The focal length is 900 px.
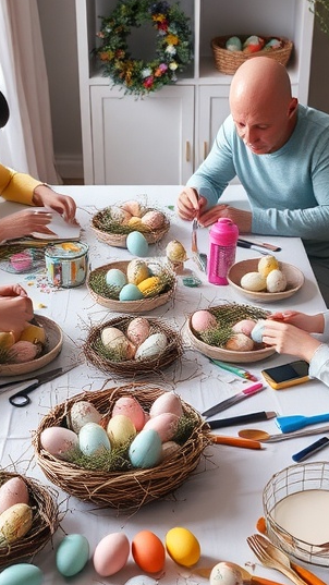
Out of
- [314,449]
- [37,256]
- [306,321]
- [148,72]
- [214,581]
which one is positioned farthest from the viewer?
[148,72]

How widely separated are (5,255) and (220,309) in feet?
1.95

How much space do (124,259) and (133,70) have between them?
1.86m

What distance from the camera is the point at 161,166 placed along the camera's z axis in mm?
3970

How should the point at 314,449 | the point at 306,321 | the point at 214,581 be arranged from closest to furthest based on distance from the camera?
the point at 214,581 → the point at 314,449 → the point at 306,321

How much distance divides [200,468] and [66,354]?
43 centimetres

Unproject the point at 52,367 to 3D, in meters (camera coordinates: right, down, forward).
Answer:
(-0.21, 0.14, 1.68)

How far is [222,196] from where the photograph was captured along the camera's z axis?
256 centimetres

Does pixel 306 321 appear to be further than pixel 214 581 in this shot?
Yes

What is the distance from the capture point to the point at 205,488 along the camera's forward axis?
1.36 meters

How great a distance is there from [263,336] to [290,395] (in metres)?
0.15

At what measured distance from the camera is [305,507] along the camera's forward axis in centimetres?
132

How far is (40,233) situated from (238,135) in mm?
617

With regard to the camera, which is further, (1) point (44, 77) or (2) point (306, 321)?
(1) point (44, 77)

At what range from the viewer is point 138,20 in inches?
148

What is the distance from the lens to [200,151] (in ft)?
12.9

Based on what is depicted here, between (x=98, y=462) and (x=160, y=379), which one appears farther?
(x=160, y=379)

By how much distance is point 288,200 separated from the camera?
8.14 ft

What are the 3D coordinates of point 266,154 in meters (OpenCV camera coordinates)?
(0.27, -0.37, 2.40)

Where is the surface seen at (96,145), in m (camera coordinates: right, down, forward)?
(-0.30, -0.64, 3.94)

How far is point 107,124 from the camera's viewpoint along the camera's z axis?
391 cm

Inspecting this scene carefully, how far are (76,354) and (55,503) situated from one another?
0.45m

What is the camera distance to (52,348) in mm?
1705
